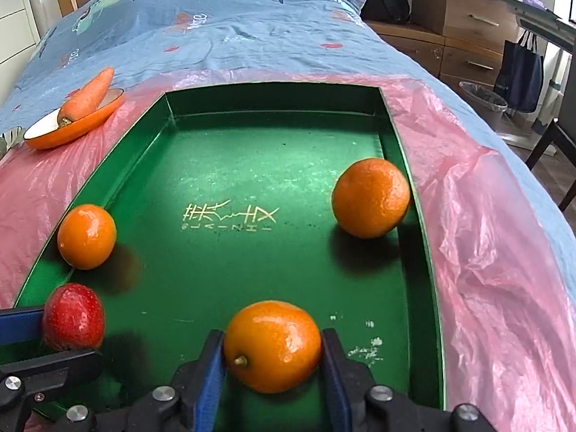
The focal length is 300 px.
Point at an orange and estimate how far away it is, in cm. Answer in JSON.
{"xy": [273, 346], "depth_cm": 10.2}
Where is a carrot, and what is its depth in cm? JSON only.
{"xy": [86, 96], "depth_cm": 31.7}
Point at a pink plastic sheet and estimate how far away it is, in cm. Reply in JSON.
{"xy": [497, 251], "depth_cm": 13.6}
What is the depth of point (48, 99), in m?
0.478
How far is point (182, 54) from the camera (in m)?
0.482
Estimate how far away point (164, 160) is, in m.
0.235
